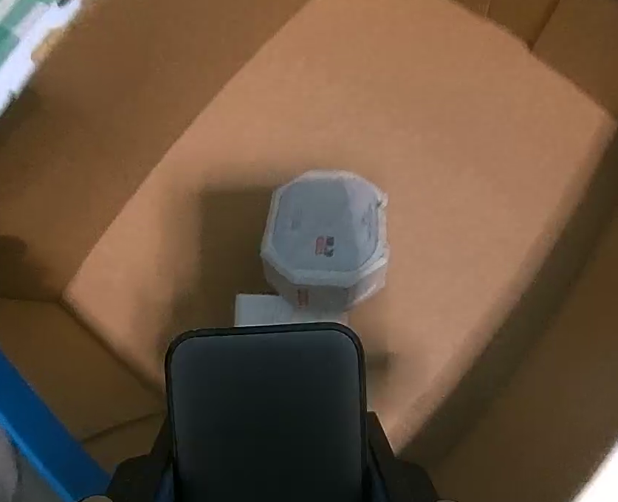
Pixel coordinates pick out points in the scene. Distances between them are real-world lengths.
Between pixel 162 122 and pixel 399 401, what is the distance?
7.38 inches

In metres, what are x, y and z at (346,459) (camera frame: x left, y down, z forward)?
(-0.008, 0.042, 0.086)

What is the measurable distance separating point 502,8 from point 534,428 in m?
0.226

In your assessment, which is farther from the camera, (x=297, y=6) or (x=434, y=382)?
(x=297, y=6)

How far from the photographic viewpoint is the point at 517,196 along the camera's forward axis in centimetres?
22.6

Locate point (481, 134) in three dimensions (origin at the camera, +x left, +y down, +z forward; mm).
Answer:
(-94, -65, 233)

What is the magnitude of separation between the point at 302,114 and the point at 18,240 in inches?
6.27

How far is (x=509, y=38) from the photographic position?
24.2cm

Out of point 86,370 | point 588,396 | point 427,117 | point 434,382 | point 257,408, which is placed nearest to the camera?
point 257,408

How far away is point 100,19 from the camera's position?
14.8 centimetres

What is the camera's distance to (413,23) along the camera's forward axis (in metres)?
0.249

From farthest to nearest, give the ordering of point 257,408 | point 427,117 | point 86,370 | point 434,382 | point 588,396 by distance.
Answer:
point 427,117, point 434,382, point 86,370, point 588,396, point 257,408

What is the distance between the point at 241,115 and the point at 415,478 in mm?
212

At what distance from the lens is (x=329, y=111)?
24.3 centimetres

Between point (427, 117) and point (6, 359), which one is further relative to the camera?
point (427, 117)

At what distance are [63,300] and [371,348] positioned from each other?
176 mm

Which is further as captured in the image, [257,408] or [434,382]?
[434,382]

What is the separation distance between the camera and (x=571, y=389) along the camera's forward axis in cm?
14.5

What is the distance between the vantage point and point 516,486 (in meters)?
0.131

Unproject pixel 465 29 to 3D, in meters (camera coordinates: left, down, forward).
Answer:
(-0.096, -0.137, 0.245)

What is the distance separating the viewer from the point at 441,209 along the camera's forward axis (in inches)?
8.99

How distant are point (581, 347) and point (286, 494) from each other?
141 millimetres

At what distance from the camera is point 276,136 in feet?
0.797
